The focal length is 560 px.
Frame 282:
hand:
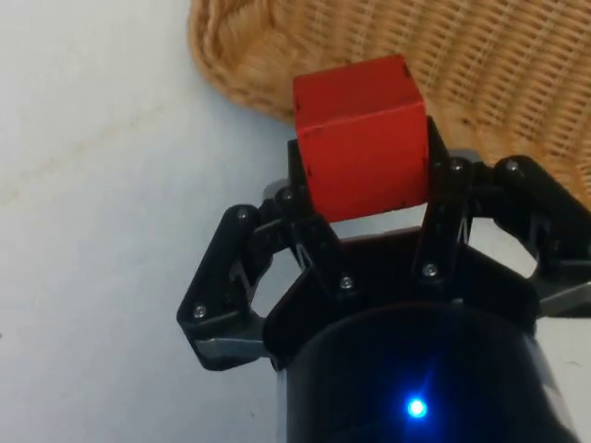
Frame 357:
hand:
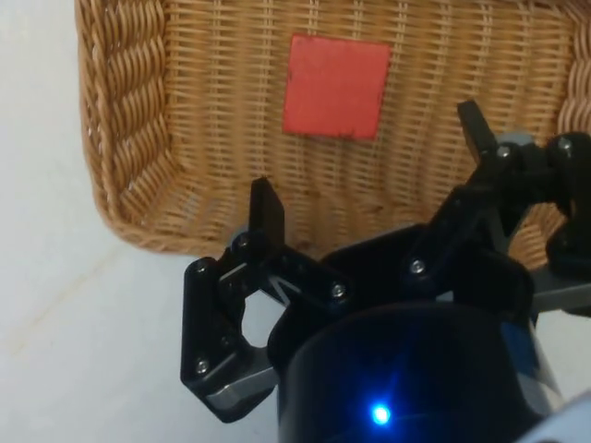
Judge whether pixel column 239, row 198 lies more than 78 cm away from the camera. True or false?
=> false
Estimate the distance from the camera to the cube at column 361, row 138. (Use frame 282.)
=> approx. 19.2 cm
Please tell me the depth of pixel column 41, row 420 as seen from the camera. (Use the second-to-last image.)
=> approx. 46.2 cm
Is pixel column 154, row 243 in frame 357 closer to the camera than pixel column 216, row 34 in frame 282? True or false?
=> false
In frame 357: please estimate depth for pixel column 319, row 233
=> approx. 34.7 cm
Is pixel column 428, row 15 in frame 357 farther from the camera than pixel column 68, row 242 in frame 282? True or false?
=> false
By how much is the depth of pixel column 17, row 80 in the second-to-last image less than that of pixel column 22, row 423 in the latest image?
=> 12.1 cm
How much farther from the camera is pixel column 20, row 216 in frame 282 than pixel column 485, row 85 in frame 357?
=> 5.6 cm
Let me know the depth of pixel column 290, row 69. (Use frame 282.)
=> approx. 32.7 cm
